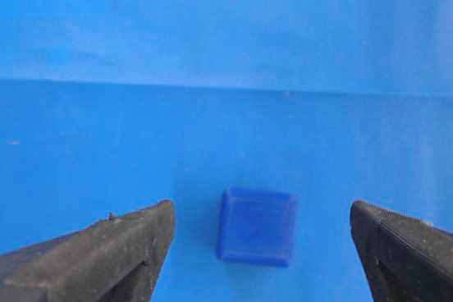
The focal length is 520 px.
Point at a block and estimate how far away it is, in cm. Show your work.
Position in the image: (257, 226)
Edge pixels: (218, 223), (293, 230)
Size in pixels = √((293 − 218)² + (230 − 223)²) = 75 px
Real size ≈ 3.9 cm
Depth = focal length × real size ÷ size in pixels = 520 × 3.9 ÷ 75 = 27.0 cm
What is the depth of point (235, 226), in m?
0.264
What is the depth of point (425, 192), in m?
0.310
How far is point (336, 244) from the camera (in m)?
0.305
